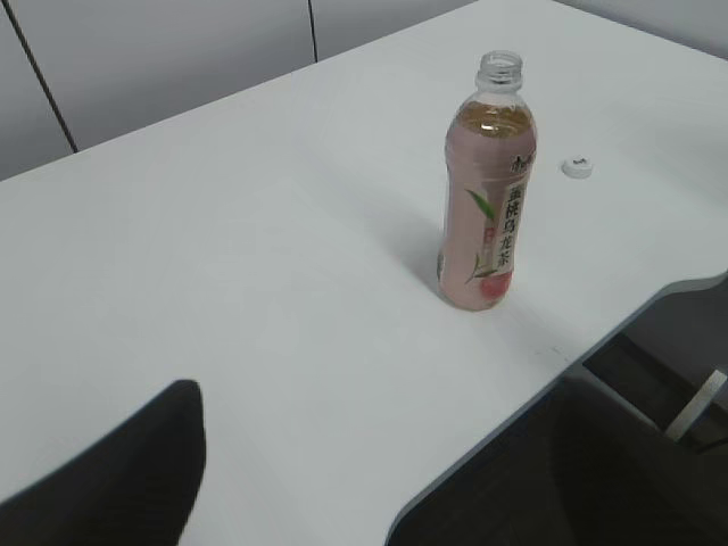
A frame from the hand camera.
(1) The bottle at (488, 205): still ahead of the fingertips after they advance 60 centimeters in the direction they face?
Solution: no
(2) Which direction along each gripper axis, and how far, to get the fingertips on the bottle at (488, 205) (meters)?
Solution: right 0.083 meters, down 0.033 meters, forward 0.282 meters
